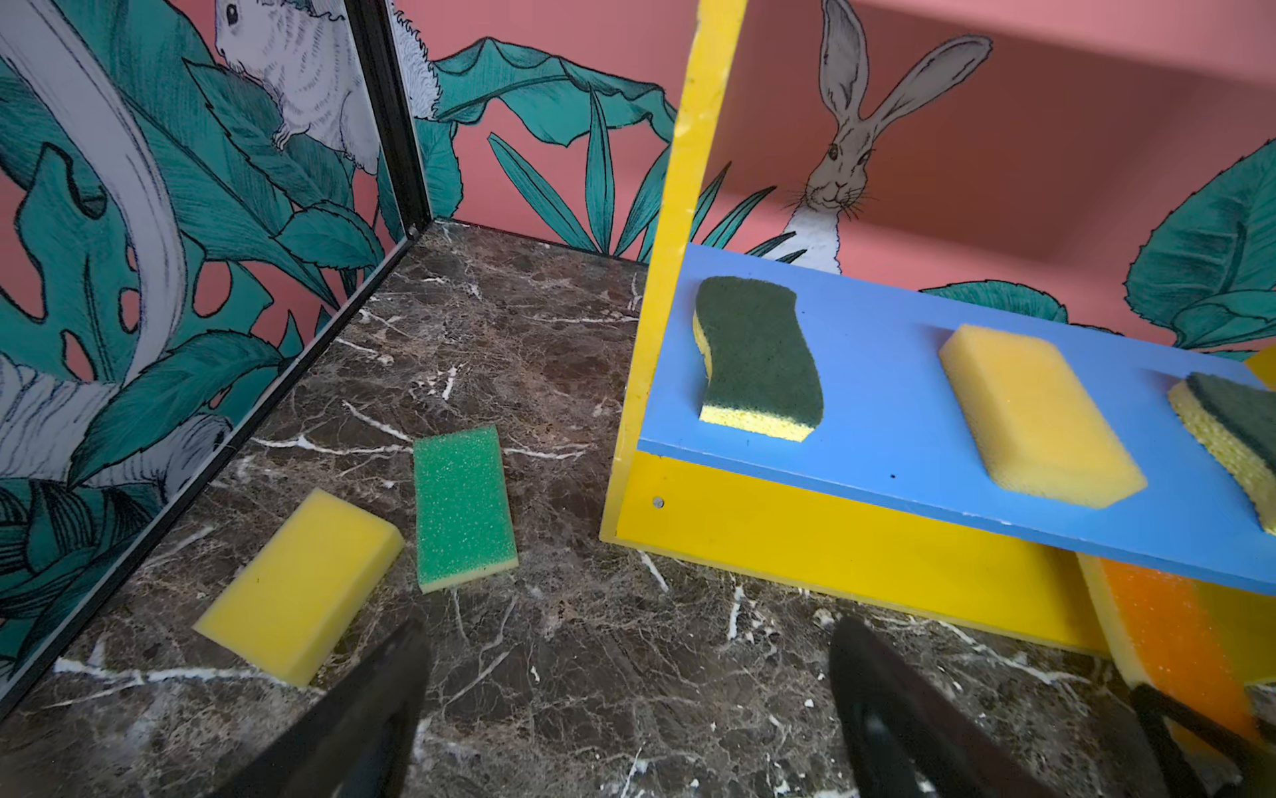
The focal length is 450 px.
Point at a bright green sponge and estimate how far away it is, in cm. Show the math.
Pixel: (467, 550)
Edges: (446, 435), (469, 580)
Size in the image = √((469 − 446)² + (580 − 435)²) = 147 px
Physical size ≈ 11.4 cm
Distance from the camera = focal length × physical size / size in the image = 450 × 11.4 / 147 = 34.9 cm
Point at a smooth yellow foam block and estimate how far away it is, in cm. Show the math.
Pixel: (281, 616)
Edges: (258, 553), (352, 618)
Size in the image = √((352 − 258)² + (618 − 553)²) = 114 px
Physical size ≈ 7.5 cm
Distance from the camera = focal length × physical size / size in the image = 450 × 7.5 / 114 = 29.6 cm
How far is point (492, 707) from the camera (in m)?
0.291
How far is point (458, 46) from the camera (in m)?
0.500
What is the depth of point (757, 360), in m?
0.271
